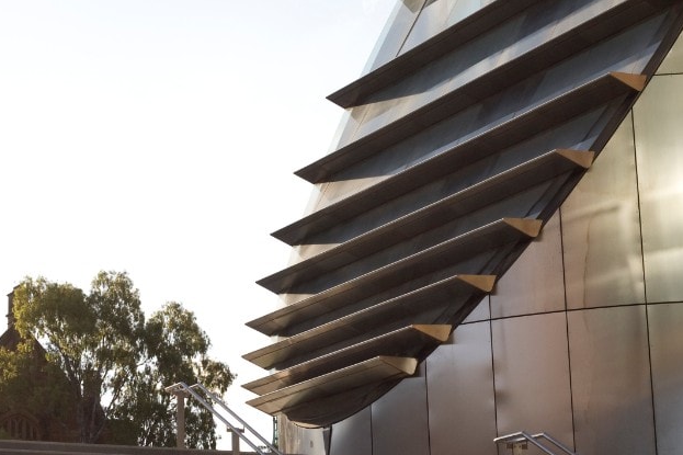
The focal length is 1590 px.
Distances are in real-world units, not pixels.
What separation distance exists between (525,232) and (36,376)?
110ft

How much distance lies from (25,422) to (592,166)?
42943 millimetres

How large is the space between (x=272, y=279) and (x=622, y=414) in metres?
7.62

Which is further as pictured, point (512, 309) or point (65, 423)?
point (65, 423)

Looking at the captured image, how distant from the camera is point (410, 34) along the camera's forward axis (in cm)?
2582

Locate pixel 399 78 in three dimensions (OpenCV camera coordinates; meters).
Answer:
(0.94, -2.40, 25.45)

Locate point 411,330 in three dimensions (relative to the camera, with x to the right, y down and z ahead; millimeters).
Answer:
(920, 1350, 20871)

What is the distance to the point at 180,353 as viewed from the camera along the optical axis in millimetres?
47506

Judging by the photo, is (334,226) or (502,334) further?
(334,226)

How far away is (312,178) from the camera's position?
25.7 meters

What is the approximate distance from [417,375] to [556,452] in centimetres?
267

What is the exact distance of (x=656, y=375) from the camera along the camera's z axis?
18.8 m

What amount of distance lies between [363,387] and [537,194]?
370 cm

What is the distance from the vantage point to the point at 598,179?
19.7 m

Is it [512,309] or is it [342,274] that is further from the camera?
[342,274]

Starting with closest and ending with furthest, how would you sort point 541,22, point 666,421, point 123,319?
point 666,421 < point 541,22 < point 123,319

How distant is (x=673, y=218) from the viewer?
1930 cm

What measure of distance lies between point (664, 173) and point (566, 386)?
2.87 metres

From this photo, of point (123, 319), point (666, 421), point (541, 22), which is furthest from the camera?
point (123, 319)

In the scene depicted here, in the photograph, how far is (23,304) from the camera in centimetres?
4663

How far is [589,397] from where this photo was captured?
19259 mm

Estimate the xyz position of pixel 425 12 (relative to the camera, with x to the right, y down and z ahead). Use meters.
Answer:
(1.39, -3.53, 25.98)

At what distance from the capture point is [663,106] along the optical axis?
19559mm
